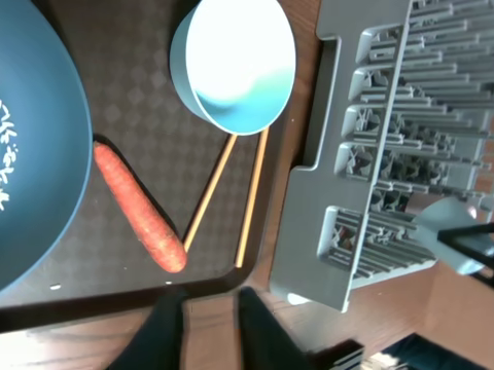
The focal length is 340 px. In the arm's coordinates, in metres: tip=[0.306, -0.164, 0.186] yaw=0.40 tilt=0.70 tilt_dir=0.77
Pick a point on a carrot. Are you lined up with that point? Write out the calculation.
Carrot: at (138, 209)
Where the gripper would land, going straight down: (61, 196)
Offset right in the image ~ 0.062 m
Offset up in the image ~ -0.023 m
Image right, in the arm's axes = (cos(yaw), sin(yaw)) = (cos(0.40), sin(0.40)) = (0.921, 0.389)
Image up, in the arm's axes = (-sin(yaw), cos(yaw)) = (-0.389, 0.921)
Move = offset right * image right + offset up * image up = 0.062 * (0.921, 0.389) + (-0.023) * (-0.389, 0.921) = (0.066, 0.003) m
Target = tip + move = (0.306, -0.164) + (0.066, 0.003) = (0.372, -0.161) m
Distance to move = sqrt(0.066**2 + 0.003**2) = 0.066 m
Lined up (within 0.02 m)? 0.066 >= 0.02, so no
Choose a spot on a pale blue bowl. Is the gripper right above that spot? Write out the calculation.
Pale blue bowl: at (234, 64)
Where the gripper would land, going straight down: (61, 196)
Offset right in the image ~ 0.170 m
Offset up in the image ~ 0.097 m
Image right, in the arm's axes = (cos(yaw), sin(yaw)) = (cos(0.40), sin(0.40)) = (0.921, 0.389)
Image up, in the arm's axes = (-sin(yaw), cos(yaw)) = (-0.389, 0.921)
Move = offset right * image right + offset up * image up = 0.170 * (0.921, 0.389) + 0.097 * (-0.389, 0.921) = (0.119, 0.155) m
Target = tip + move = (0.306, -0.164) + (0.119, 0.155) = (0.425, -0.009) m
Distance to move = sqrt(0.119**2 + 0.155**2) = 0.195 m
Lined up (within 0.02 m)? 0.195 >= 0.02, so no
